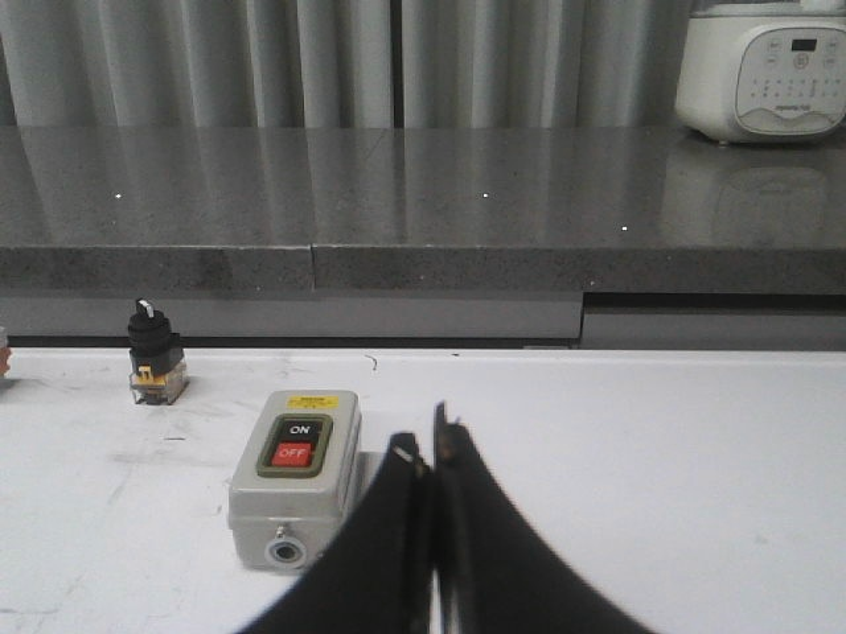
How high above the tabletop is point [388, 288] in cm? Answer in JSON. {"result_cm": 5.8}
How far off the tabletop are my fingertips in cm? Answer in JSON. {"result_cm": 18.6}
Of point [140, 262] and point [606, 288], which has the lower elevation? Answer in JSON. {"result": "point [606, 288]"}
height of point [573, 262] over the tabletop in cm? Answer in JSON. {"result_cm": 8.3}
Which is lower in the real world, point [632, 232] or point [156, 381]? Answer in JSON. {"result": "point [156, 381]"}
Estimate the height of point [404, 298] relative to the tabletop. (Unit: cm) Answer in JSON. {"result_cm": 4.3}
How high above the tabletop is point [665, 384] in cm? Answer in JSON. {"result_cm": 0.0}
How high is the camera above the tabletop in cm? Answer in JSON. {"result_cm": 26.2}
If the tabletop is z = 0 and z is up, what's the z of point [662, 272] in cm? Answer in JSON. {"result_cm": 7.5}
